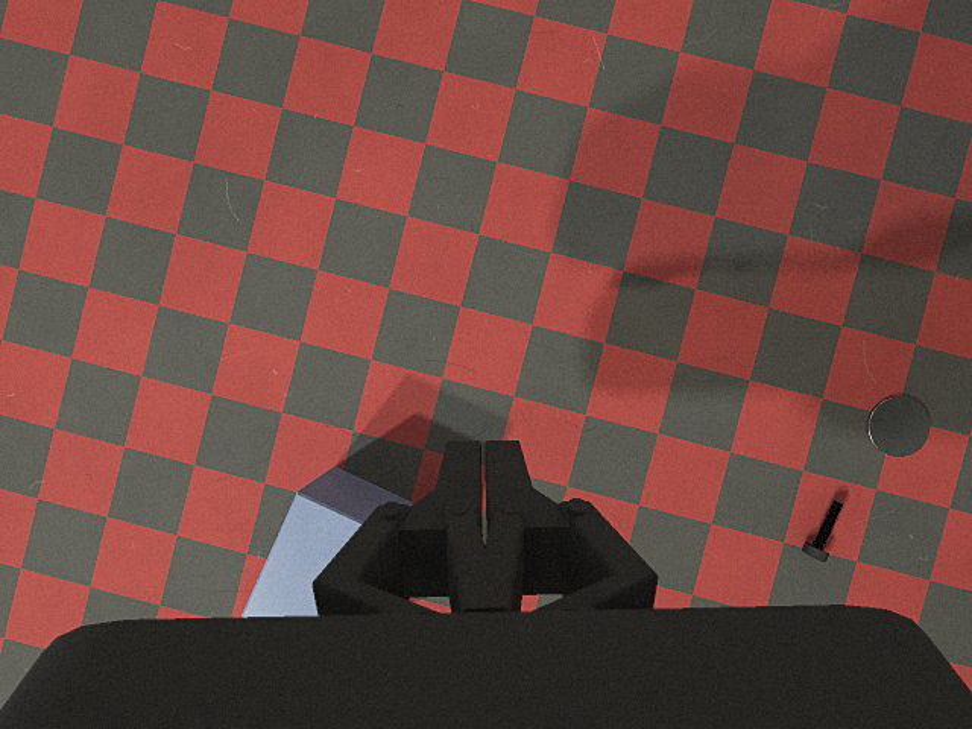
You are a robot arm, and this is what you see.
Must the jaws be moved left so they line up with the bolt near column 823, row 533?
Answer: No
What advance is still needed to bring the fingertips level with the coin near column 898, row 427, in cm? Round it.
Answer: 7 centimeters
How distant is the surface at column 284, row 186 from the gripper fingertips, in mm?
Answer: 158 millimeters
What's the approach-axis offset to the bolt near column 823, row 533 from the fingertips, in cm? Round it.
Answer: 5 centimeters
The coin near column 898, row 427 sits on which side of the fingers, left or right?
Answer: Right
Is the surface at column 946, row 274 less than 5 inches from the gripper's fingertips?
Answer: No
